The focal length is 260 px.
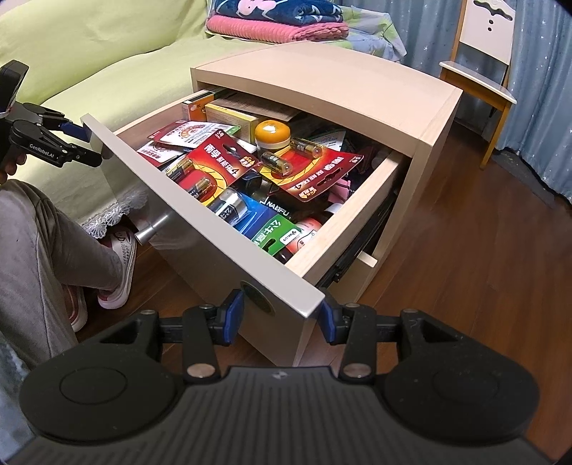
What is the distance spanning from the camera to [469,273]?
26.62 inches

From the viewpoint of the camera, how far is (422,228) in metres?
0.792

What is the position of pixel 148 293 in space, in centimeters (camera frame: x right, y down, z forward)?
(-34.5, 18.1, 64.0)

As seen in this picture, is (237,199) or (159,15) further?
(159,15)

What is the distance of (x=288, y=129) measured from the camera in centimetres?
31.9

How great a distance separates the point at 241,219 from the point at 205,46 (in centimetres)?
87.1

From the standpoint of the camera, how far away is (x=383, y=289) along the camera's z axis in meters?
0.662

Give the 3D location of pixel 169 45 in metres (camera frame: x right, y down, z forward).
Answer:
(-0.496, -0.825, 0.944)

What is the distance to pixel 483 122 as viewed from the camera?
1.181m

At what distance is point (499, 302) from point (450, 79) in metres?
0.951

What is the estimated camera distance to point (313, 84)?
0.309 m

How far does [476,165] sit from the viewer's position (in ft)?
3.436

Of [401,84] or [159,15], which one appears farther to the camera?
[159,15]

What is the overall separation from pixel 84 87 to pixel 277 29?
0.703 meters

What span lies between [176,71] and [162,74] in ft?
0.127

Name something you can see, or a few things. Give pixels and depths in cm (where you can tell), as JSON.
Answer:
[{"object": "wooden floor", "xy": [464, 268], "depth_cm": 68.9}, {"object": "metal knob", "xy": [152, 229]}, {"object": "orange-lidded jar", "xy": [271, 134], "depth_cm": 31.2}, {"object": "beige cabinet", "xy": [339, 86], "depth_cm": 30.9}, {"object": "chair", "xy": [479, 71]}]

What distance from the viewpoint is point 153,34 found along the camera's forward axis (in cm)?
85.1

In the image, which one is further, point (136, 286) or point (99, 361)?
point (136, 286)
